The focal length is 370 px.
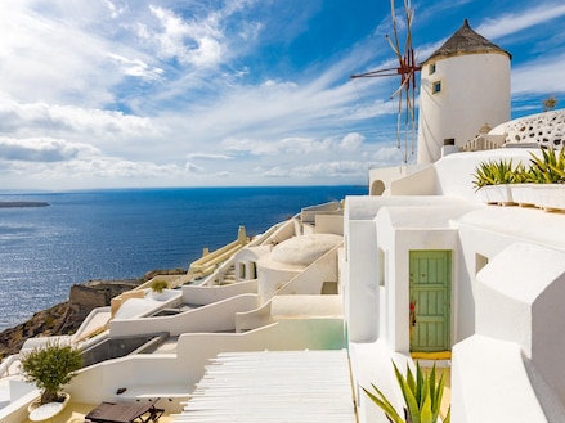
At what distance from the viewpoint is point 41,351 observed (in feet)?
39.8

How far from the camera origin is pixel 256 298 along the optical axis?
1671 centimetres

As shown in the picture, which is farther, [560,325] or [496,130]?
[496,130]

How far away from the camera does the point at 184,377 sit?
1267cm

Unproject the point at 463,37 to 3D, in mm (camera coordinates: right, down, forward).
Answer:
(10972, -10465, 20895)

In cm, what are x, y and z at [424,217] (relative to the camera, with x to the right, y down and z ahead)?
(298, 13, 741)

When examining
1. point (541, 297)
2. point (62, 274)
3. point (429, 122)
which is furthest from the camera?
point (62, 274)

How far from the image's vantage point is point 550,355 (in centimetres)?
213

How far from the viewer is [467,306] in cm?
656

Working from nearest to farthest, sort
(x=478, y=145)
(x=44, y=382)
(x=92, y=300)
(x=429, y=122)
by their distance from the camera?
(x=44, y=382), (x=478, y=145), (x=429, y=122), (x=92, y=300)

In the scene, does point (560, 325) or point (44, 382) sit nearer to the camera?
point (560, 325)

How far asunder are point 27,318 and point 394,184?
64364 millimetres

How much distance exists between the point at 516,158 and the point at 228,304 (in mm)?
12278

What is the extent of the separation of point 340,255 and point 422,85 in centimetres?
1333

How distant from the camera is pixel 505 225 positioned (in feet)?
19.4

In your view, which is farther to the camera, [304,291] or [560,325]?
[304,291]

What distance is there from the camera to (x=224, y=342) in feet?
41.4

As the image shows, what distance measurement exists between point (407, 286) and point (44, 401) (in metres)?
11.6

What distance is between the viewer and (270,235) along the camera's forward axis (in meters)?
28.9

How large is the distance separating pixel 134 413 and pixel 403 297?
853 cm

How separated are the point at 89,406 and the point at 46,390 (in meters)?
1.43

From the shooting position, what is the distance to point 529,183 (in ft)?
23.4

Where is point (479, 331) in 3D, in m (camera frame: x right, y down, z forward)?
(1.38, 0.83, 2.47)
